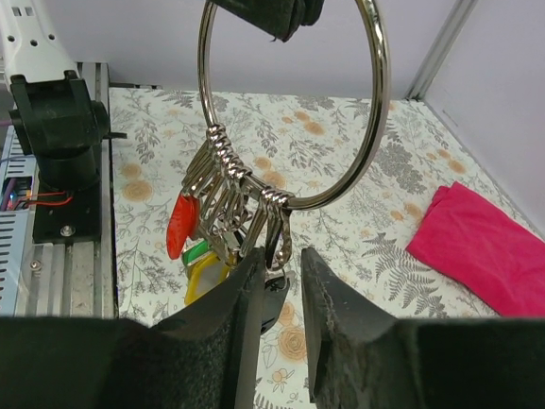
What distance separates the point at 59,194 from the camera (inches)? 18.3 inches
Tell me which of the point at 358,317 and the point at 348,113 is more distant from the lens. The point at 348,113
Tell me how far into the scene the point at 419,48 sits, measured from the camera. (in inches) 33.9 inches
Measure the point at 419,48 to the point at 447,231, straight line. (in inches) 20.2 inches
